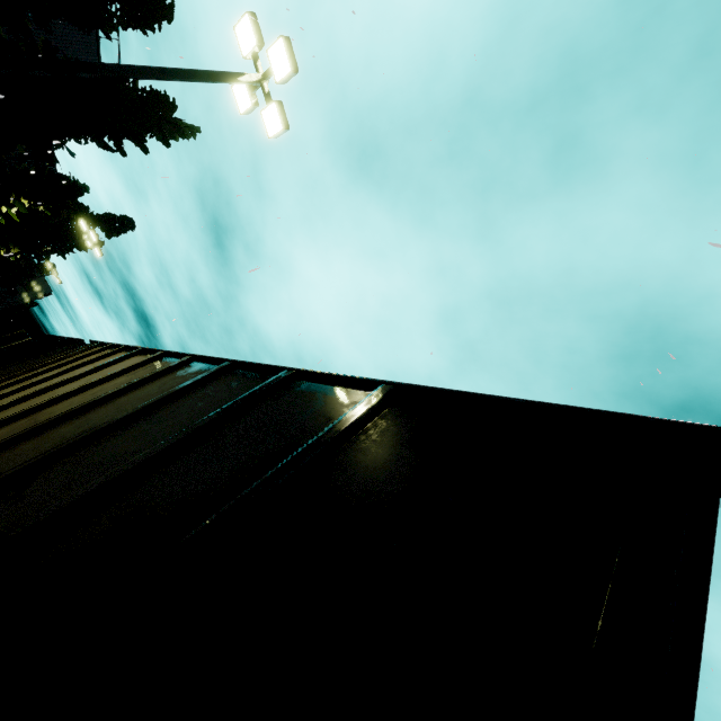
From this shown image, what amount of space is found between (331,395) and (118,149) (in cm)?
2255

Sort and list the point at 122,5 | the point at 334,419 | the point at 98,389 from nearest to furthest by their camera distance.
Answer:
1. the point at 334,419
2. the point at 98,389
3. the point at 122,5

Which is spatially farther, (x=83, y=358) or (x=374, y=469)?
(x=83, y=358)

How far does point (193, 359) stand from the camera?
188 inches

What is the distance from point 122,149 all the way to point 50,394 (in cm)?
1856

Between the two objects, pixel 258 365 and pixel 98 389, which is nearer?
pixel 258 365

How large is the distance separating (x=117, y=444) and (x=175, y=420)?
1.49 ft

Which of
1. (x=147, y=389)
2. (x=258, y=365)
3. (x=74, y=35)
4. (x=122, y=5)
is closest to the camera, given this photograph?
(x=258, y=365)

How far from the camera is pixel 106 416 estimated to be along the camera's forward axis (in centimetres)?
368

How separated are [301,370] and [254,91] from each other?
9.70 meters

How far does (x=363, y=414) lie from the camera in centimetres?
215

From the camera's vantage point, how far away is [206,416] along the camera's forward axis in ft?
9.07

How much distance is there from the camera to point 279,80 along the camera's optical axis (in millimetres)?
8508

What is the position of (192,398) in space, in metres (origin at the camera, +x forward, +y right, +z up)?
(3.48, -1.63, -0.36)

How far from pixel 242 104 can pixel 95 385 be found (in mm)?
8620

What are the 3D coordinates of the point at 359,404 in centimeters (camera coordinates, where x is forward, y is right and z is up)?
(227, 0, -28)

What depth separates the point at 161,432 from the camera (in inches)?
115

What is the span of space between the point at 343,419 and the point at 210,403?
1.63 m

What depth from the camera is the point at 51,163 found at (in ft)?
53.5

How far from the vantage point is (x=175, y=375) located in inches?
174

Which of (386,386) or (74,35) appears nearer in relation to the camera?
(386,386)

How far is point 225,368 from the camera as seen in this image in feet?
12.8

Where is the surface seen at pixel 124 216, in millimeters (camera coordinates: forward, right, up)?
(42062, -27538, 16759)
